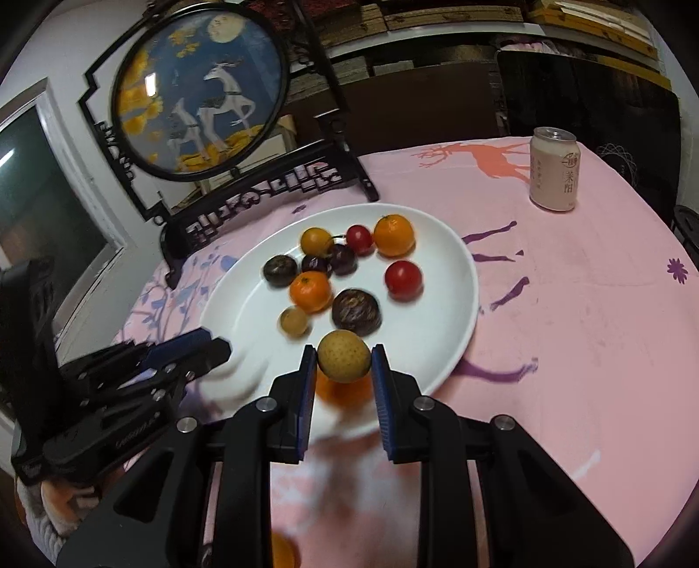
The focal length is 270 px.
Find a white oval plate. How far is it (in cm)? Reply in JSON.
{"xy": [426, 334], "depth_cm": 18.9}
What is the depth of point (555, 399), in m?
0.124
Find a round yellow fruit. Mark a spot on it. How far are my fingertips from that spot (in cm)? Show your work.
Where the fingertips would meet: pixel (348, 359), depth ≈ 12.9 cm
Round yellow fruit: pixel (343, 354), depth ≈ 12.0 cm
Ahead = object depth − fingertip depth = 12.0 − 12.9 = -0.9 cm
Right of the fingertips ≈ -0.2 cm
Down from the fingertips ≈ -0.5 cm
Total distance = √(ahead² + right² + down²) = √((-0.9)² + (-0.2)² + (-0.5)²) = 1.0 cm
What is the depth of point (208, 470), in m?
0.057
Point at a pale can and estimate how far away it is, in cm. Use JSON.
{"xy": [554, 150], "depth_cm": 18.9}
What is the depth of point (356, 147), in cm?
100.8
